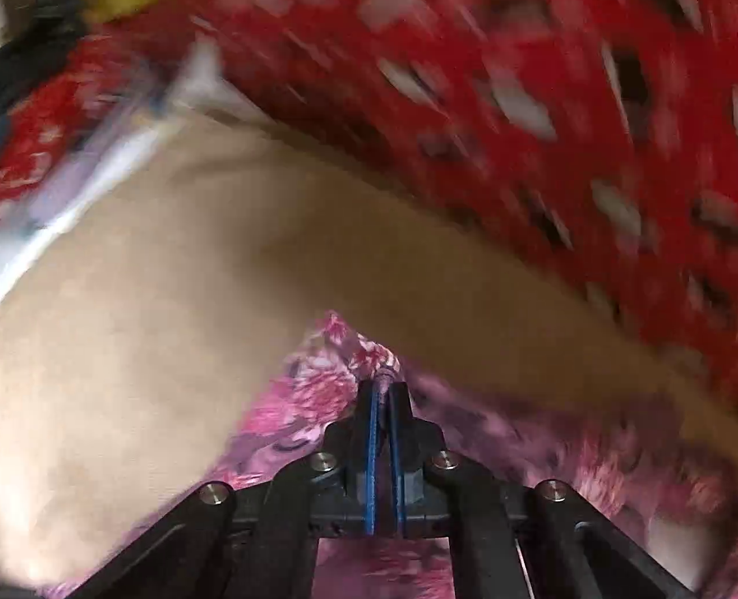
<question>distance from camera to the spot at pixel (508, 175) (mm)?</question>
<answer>202</answer>
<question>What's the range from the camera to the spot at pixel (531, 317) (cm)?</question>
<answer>19</answer>
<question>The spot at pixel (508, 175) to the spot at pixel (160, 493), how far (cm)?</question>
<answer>28</answer>
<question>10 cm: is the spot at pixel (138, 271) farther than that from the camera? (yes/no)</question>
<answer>yes</answer>
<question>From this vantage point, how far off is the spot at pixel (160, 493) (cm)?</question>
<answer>15</answer>
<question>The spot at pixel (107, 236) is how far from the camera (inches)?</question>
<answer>11</answer>
